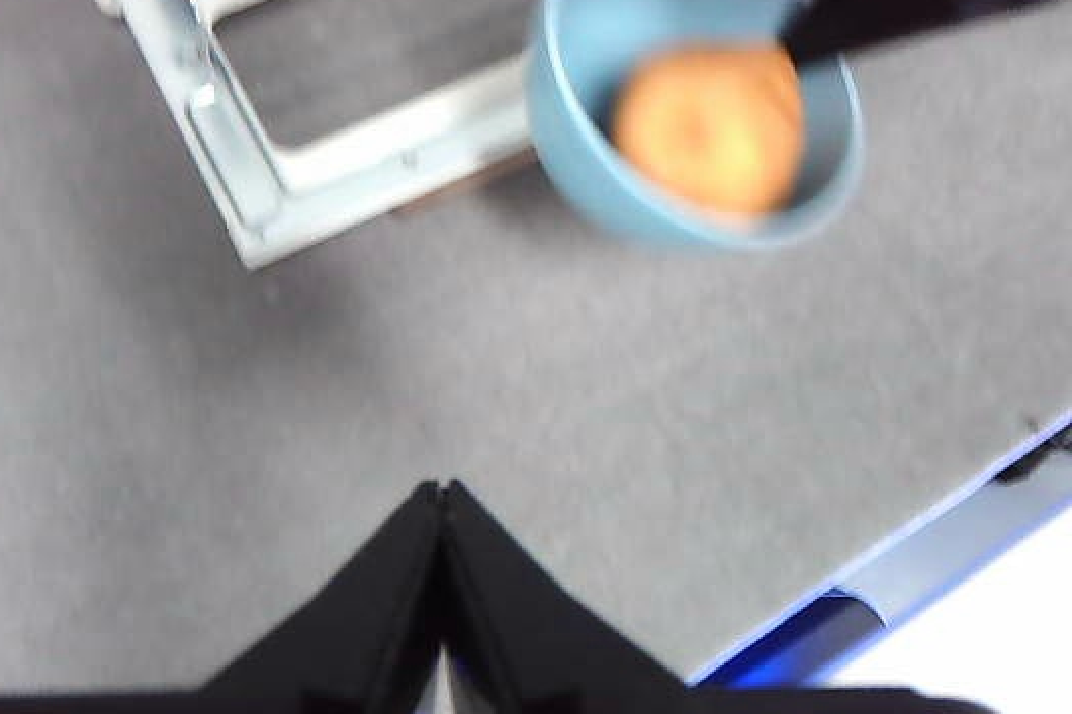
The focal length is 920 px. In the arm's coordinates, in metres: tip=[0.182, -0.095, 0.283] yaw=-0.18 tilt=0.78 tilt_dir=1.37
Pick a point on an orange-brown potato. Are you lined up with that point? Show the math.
Orange-brown potato: at (704, 114)
Going straight down, the gripper lands at: (433, 676)
Gap right in the picture ≈ 0.100 m
Gap up in the picture ≈ 0.189 m
Picture right, in the arm's axes = (cos(yaw), sin(yaw)) = (cos(-0.18), sin(-0.18)) = (0.984, -0.179)
Picture up, in the arm's axes = (-sin(yaw), cos(yaw)) = (0.179, 0.984)
Move = gap right × picture right + gap up × picture up = 0.100 × (0.984, -0.179) + 0.189 × (0.179, 0.984) = (0.132, 0.168) m
Goal = tip + move = (0.182, -0.095) + (0.132, 0.168) = (0.314, 0.073) m
Distance to move = √(0.132² + 0.168²) = 0.214 m
Lined up (within 0.02 m)? 0.214 ≥ 0.02, so no
